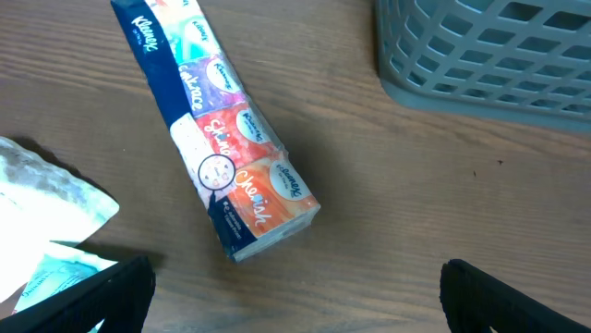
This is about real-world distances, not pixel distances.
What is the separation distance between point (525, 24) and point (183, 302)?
1.062 ft

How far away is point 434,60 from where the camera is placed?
0.260 m

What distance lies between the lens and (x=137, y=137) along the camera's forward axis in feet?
0.924

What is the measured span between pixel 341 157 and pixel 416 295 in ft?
0.463

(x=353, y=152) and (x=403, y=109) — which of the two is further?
(x=403, y=109)

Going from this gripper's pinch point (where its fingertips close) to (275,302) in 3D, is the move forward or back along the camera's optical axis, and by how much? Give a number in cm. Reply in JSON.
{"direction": "forward", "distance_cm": 14.5}

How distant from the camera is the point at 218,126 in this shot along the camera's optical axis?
0.758 feet

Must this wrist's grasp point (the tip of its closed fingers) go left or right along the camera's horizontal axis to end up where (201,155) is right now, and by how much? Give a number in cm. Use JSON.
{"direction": "left", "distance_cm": 7.0}

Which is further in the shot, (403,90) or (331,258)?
(403,90)

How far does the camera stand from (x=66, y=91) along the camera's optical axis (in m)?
0.291

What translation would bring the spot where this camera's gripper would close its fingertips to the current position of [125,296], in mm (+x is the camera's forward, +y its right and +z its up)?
(-14, -46, -2)

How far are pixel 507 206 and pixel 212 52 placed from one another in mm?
325

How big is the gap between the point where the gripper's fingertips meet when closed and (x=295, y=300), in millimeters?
166

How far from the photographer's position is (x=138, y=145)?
278 mm

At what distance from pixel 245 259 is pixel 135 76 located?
0.718 ft

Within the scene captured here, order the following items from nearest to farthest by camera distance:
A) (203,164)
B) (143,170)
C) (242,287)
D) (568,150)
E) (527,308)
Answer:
(527,308), (203,164), (242,287), (143,170), (568,150)

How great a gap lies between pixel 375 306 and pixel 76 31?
1.342 ft

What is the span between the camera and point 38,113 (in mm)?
278

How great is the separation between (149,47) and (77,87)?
4.04 inches

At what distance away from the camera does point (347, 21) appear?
383mm

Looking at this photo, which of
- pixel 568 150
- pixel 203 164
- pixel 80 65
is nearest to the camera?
pixel 203 164

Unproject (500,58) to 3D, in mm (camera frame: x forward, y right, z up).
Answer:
(242, 165, 88)

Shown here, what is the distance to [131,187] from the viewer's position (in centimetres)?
26.2

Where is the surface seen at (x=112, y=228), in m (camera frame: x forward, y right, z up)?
(0.246, -0.153, -0.051)

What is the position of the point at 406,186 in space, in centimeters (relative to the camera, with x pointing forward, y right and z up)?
(29.8, 10.9, -2.0)

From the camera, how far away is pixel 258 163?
22.4 cm
